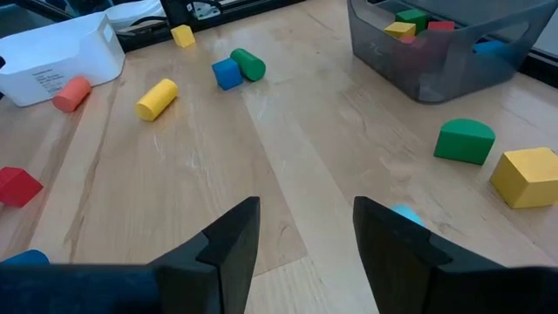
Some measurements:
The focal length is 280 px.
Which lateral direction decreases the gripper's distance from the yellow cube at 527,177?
right
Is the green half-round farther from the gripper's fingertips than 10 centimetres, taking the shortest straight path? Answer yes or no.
yes
